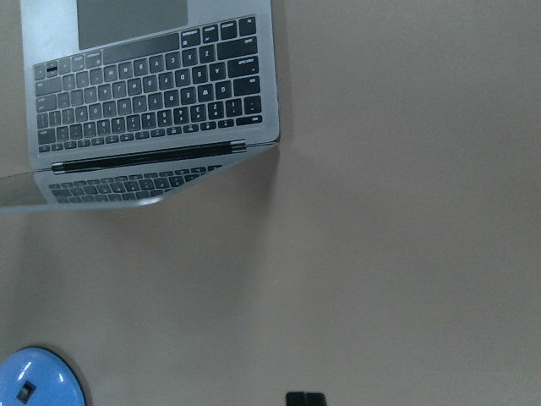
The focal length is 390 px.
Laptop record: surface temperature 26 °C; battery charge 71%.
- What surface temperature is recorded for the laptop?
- The recorded surface temperature of the laptop is 26 °C.
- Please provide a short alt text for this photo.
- An open laptop and a partly visible round blue object rest on a plain, light brownish surface.
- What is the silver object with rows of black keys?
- A laptop computer
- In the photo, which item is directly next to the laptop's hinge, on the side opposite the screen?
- The keyboard
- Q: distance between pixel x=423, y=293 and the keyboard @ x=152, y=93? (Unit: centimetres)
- Roughly 32.0cm.
